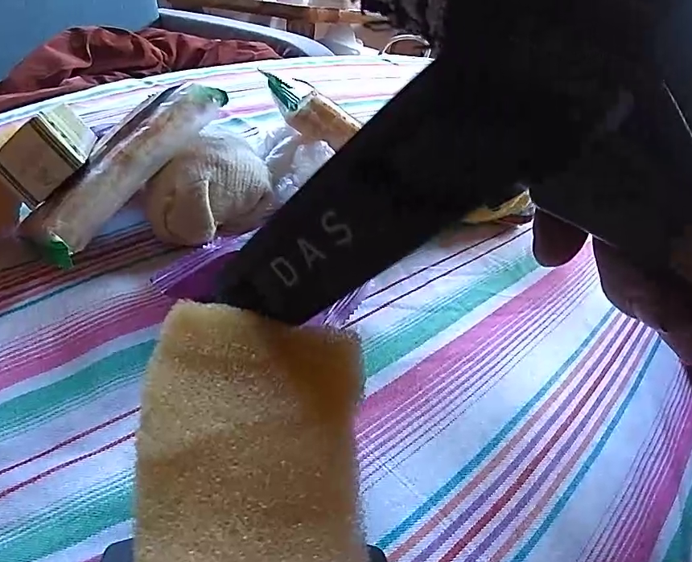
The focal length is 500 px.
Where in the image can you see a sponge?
(245, 502)

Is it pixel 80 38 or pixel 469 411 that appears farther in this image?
pixel 80 38

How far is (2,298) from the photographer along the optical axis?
0.547 ft

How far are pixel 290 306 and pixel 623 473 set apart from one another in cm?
15.4

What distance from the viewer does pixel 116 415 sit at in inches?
5.37

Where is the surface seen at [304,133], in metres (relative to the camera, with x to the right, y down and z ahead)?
(-0.018, -0.072, 0.234)

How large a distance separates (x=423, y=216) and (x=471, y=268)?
7.13 inches

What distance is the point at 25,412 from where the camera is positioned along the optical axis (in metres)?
0.13

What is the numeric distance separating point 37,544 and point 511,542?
137mm

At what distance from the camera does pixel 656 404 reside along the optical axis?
0.635 ft

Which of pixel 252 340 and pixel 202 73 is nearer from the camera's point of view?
pixel 252 340

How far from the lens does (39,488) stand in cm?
11.0

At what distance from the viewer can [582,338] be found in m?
0.22

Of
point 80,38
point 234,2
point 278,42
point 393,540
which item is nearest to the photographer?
point 393,540

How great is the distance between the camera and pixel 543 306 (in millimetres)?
231

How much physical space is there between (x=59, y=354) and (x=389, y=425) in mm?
117

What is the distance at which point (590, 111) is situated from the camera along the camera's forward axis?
5.5 centimetres

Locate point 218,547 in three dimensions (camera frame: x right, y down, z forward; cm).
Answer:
(-1.7, 3.7, 6.1)
